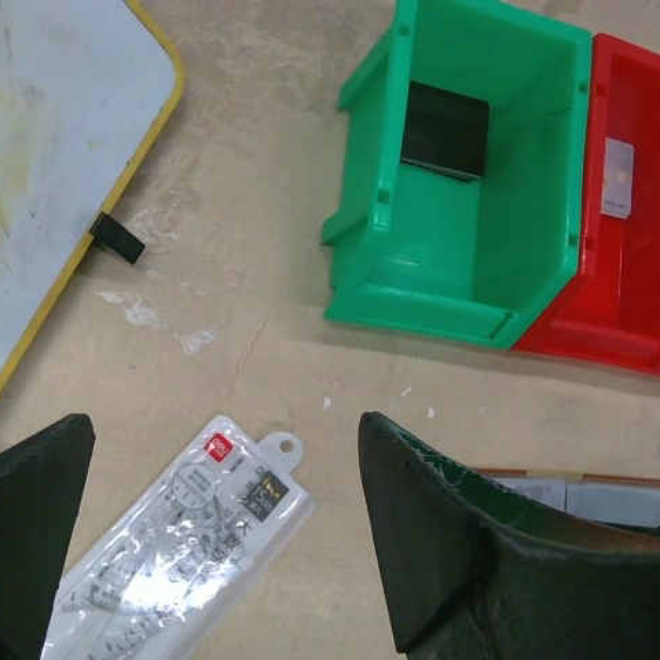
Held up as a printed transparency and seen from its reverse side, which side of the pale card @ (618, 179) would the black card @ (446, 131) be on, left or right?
Right.
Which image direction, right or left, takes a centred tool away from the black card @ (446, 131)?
Left.
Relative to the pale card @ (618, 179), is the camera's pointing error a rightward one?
No.
